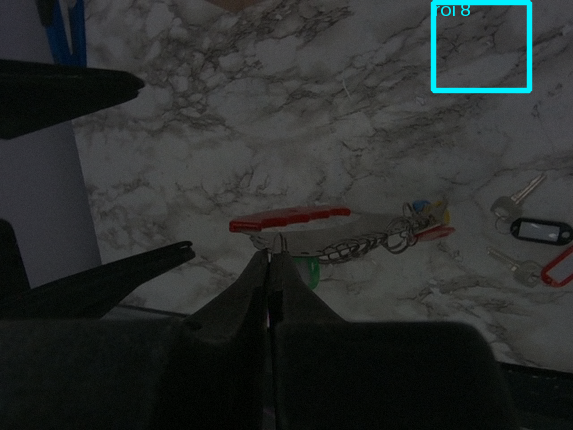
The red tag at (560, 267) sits 317 mm from the camera.
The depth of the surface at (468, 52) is 322 mm.
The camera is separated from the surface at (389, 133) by 371 mm.
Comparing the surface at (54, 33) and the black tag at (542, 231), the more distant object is the surface at (54, 33).
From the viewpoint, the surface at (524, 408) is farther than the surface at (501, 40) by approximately 51 mm.
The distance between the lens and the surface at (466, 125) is 335 mm.
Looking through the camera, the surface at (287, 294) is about 96 mm away.
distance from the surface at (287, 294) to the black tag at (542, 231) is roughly 322 mm
